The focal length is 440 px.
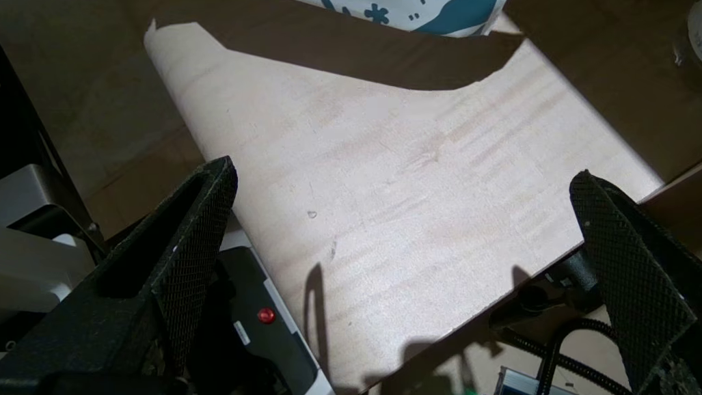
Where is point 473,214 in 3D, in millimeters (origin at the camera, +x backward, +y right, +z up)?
(-237, 67, -9)

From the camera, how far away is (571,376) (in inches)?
34.09

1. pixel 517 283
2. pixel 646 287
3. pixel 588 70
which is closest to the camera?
pixel 646 287

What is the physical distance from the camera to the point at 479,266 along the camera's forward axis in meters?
0.23

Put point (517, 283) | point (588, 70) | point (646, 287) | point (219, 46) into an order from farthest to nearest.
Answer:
point (219, 46) → point (588, 70) → point (517, 283) → point (646, 287)

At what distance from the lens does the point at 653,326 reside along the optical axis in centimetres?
8.0

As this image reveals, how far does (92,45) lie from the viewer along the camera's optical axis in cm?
129.0

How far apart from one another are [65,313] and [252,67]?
23.6 centimetres

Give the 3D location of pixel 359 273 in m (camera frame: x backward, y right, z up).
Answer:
(-0.237, 0.005, -0.041)

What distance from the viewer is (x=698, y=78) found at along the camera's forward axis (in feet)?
0.76

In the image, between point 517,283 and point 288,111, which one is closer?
point 517,283

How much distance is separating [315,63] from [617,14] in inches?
7.39

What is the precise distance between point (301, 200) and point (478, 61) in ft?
0.44

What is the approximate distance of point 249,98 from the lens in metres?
0.28

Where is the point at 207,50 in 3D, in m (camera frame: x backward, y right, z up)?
(-0.294, -0.094, 0.097)

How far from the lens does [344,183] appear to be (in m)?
0.25

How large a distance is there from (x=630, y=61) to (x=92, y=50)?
1.41 m

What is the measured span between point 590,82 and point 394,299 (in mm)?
169

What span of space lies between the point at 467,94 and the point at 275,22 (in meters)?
0.14

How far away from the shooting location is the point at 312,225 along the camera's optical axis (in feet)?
0.81

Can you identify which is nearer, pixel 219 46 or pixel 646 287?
pixel 646 287

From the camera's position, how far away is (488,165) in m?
0.24

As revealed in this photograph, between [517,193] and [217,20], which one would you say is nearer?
[517,193]
